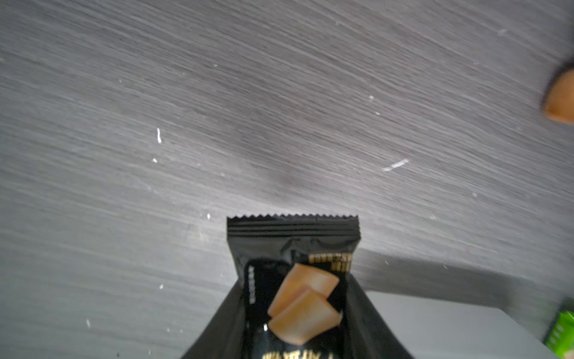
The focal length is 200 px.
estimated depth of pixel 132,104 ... 14.1 cm
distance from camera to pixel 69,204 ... 15.0 cm
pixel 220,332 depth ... 6.2 cm
